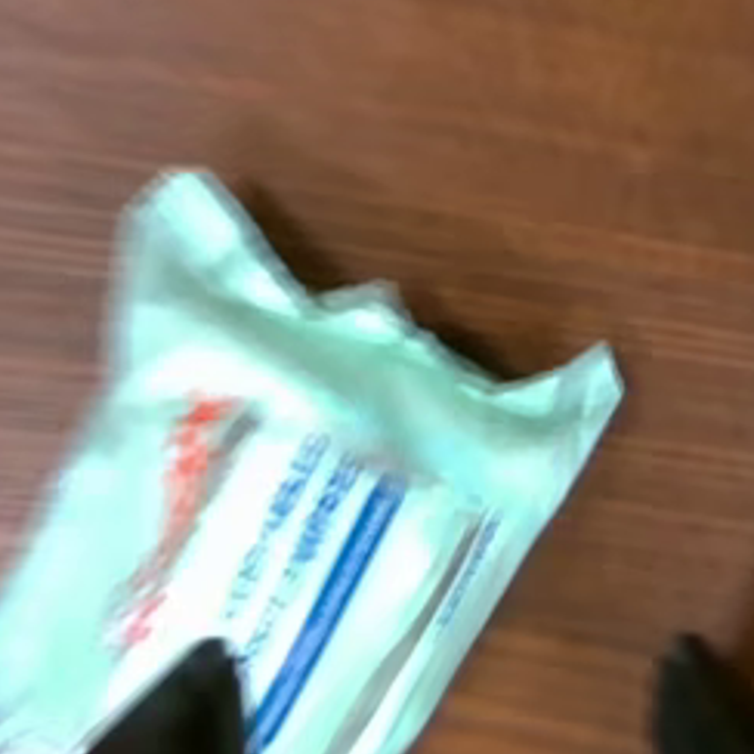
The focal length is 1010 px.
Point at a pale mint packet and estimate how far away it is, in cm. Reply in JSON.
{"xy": [313, 483], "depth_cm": 16.1}
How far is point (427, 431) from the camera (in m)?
0.159
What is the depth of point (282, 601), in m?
0.165
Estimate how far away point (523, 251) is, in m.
0.169
